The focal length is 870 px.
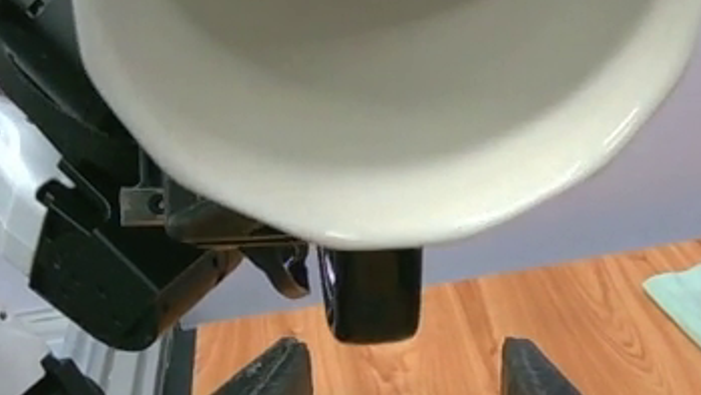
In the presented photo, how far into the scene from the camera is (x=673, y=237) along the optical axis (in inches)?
35.01

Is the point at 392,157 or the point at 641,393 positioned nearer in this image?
the point at 392,157

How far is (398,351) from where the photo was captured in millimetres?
744

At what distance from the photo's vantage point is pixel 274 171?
4.76 inches

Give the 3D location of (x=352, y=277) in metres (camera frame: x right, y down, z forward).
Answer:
(0.001, 0.014, 0.149)

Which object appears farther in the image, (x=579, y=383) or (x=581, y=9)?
(x=579, y=383)

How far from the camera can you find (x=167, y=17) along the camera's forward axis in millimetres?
118

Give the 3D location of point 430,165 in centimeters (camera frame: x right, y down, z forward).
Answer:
(1.2, -0.5, 12.6)

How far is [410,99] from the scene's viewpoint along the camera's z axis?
0.132 metres

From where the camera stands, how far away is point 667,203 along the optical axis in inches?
34.23

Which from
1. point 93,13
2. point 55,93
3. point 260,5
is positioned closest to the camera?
point 93,13

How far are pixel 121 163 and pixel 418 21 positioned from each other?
23.4 cm

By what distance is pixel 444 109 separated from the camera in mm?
131

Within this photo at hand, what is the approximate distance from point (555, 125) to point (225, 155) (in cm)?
4.6

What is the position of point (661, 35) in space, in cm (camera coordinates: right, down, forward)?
(4.2, -2.2, 11.3)

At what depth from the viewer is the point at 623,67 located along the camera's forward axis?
118mm

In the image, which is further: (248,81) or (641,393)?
(641,393)

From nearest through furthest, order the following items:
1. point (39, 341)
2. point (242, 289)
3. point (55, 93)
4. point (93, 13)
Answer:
1. point (93, 13)
2. point (55, 93)
3. point (39, 341)
4. point (242, 289)

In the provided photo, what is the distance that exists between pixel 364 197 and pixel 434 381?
0.604 meters

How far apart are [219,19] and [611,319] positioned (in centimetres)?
67.6

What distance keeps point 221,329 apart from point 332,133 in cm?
70.5

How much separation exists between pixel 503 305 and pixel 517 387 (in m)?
0.684

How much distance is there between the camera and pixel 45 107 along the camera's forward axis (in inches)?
13.32
